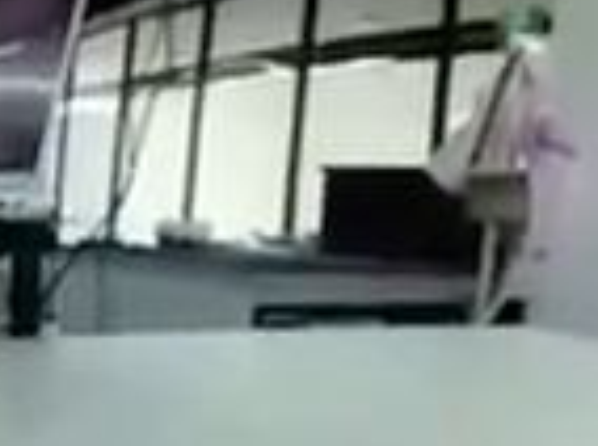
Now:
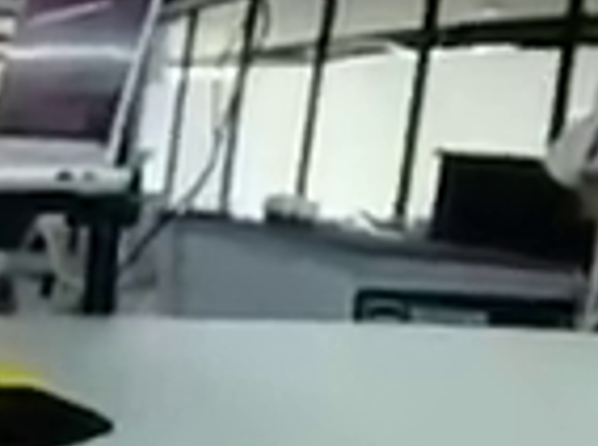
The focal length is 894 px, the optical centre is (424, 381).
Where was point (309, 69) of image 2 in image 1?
[190, 93]
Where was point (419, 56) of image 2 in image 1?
[297, 74]
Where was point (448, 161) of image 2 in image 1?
[332, 176]
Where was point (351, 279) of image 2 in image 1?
[247, 296]
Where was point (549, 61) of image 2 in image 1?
[426, 71]
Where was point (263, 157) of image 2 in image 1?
[149, 183]
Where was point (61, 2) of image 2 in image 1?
out of view
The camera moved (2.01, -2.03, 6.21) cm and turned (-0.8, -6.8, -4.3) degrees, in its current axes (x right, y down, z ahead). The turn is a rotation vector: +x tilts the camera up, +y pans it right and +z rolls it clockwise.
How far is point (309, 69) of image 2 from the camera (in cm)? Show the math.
Same point in image 1: (190, 93)
Lens distortion: too large to triangulate
Estimated depth: about 523.9 cm
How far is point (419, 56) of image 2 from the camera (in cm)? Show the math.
Same point in image 1: (297, 74)
Lens distortion: too large to triangulate
Estimated depth: about 488.6 cm
